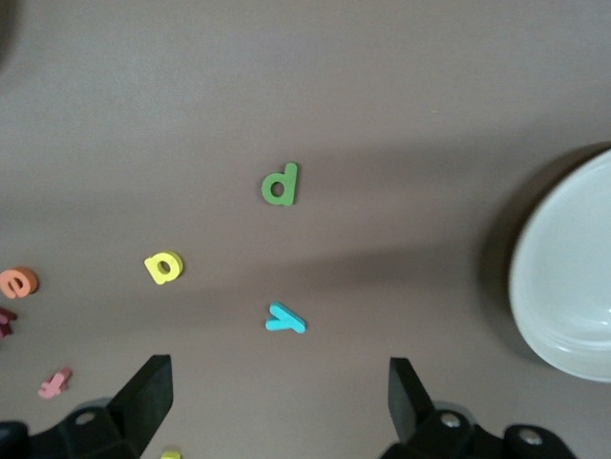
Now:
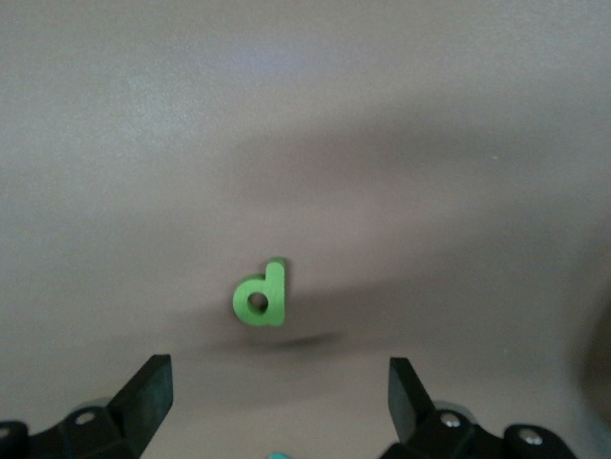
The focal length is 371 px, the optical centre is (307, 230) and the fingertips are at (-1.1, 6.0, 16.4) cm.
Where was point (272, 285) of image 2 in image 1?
[288, 178]
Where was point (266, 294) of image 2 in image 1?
[283, 184]
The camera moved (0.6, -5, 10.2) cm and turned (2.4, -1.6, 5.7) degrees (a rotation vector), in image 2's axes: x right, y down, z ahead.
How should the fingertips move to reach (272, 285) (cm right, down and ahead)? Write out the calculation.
Same point in image 1: (288, 178)
Lens distortion: small
Without the rotation = (288, 178) rotated by (-2.4, 1.6, -5.7) degrees = (294, 195)
Shift in y = 195 - 285 = -90 px
Pixels from centre = 195 - 230 = -35 px
Depth = (focal length · move down - pixels from centre · move ahead) / shift = (371 · (-5) - (-35) · 10.2) / (-90) = (-1855 - (-357)) / (-90) = -1498 / (-90) = 16.6 cm
Right of the camera = (x - centre x) · depth / focal length = (272 - 307) · 16.6 / 371 = -1.6 cm
Down from the camera = (y - centre y) · depth / focal length = (285 - 230) · 16.6 / 371 = 2.5 cm
Offset = (right, down, depth) - fingertips = (-1.6, 2.5, 16.6) - (-1.1, 6.0, 16.4) = (-0.5, -3.5, 0.2) cm
If I closed now, would that point be between the fingertips? no
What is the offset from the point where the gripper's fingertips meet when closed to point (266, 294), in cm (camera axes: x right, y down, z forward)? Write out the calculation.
Same point in image 1: (283, 184)
Lens distortion: small
Without the rotation = (283, 184) rotated by (-2.4, 1.6, -5.7) degrees = (290, 202)
Shift in y = 202 - 294 = -92 px
Pixels from centre = 202 - 230 = -28 px
Depth = (focal length · move down - pixels from centre · move ahead) / shift = (371 · (-5) - (-28) · 10.2) / (-92) = (-1855 - (-285.6)) / (-92) = -1569.4 / (-92) = 17.1 cm
Right of the camera = (x - centre x) · depth / focal length = (266 - 307) · 17.1 / 371 = -1.9 cm
Down from the camera = (y - centre y) · depth / focal length = (294 - 230) · 17.1 / 371 = 2.9 cm
Offset = (right, down, depth) - fingertips = (-1.9, 2.9, 17.1) - (-1.1, 6.0, 16.4) = (-0.8, -3.1, 0.7) cm
If I closed now, would that point be between the fingertips? no
